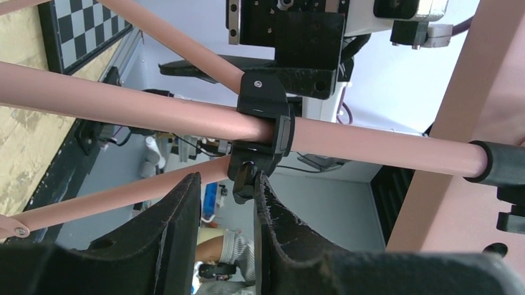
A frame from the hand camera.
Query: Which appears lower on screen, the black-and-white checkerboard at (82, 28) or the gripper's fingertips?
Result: The gripper's fingertips are lower in the image.
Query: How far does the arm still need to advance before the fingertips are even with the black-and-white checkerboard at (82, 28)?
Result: Something like 34.7 cm.
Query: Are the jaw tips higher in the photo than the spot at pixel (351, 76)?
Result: No.
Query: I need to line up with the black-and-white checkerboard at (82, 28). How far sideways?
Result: Maybe 23.1 cm left.
